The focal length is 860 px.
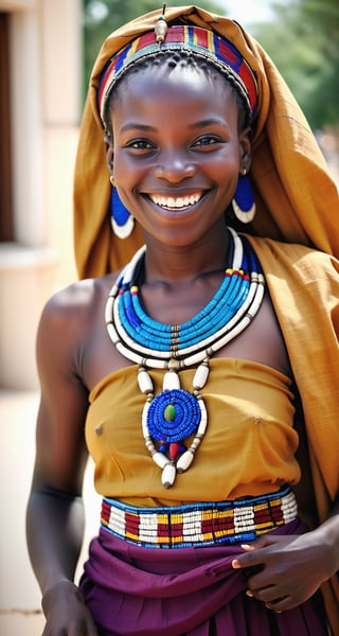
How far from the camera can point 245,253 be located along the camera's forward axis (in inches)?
90.8

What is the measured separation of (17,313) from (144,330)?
5269mm

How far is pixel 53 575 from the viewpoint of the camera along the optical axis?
2172mm

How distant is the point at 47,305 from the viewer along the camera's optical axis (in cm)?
236

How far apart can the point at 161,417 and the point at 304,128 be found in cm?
83

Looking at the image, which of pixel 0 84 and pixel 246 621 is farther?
pixel 0 84

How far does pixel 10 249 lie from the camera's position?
7.28m

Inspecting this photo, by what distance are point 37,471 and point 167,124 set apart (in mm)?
1040

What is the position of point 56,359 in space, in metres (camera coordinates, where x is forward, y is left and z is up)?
(2.30, 0.30, -0.11)

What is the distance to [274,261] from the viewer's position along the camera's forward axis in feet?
7.36

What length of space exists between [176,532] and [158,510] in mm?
66

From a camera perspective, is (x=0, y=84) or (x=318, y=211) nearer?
(x=318, y=211)

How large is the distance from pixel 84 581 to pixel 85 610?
16 cm

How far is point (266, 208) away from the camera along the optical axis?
7.89ft

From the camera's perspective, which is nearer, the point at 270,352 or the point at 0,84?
the point at 270,352

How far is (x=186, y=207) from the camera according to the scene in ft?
6.81

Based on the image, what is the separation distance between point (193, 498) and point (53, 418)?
54 cm

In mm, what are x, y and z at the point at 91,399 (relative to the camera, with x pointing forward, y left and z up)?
(2227, 202, -211)

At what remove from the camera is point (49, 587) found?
2139 mm

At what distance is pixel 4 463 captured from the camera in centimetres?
586

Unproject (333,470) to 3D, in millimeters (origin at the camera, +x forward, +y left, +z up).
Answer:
(2090, -399, -371)
